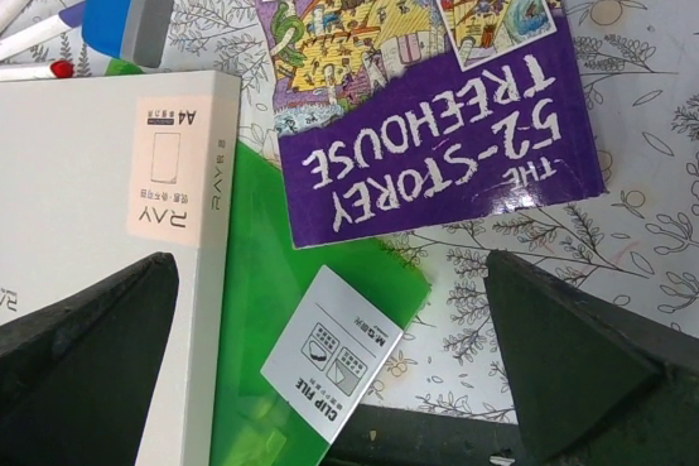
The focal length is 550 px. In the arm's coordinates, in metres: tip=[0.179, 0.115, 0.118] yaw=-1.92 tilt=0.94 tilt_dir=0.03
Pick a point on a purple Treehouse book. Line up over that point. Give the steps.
Purple Treehouse book: at (433, 128)
Spot straight below the gripper: (446, 231)
Error right in the picture ≈ 0.002 m
Error up in the picture ≈ 0.045 m
Picture right, in the arm's axes = (cos(yaw), sin(yaw)) = (cos(-1.92), sin(-1.92)) = (-0.342, -0.940)
Picture up, in the arm's axes = (-sin(yaw), cos(yaw)) = (0.940, -0.342)
Move = error right × picture right + error up × picture up = 0.002 × (-0.342, -0.940) + 0.045 × (0.940, -0.342) = (0.042, -0.017) m
Target = tip + move = (0.179, 0.115) + (0.042, -0.017) = (0.221, 0.098) m
Distance to move = √(0.042² + (-0.017)²) = 0.045 m
Lined up before moving (within 0.02 m)? 0.045 ≥ 0.02, so no
